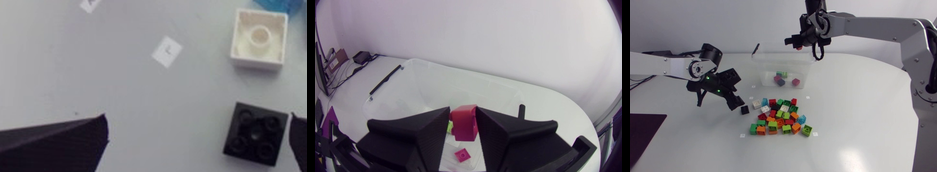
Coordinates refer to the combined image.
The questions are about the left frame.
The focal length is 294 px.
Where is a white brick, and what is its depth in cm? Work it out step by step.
Pixel: (258, 40)
Edges: (255, 67), (262, 10)
Span in the image = sqrt((262 - 255)^2 + (67 - 10)^2) = 57 px
Real span ≈ 3.5 cm
Depth = focal length * real span / span in the image = 294 * 3.5 / 57 = 18.1 cm
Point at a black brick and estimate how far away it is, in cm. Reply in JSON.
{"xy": [255, 133], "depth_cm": 16.1}
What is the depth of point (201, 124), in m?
0.186
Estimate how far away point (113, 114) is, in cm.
20.0
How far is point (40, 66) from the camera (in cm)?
22.6
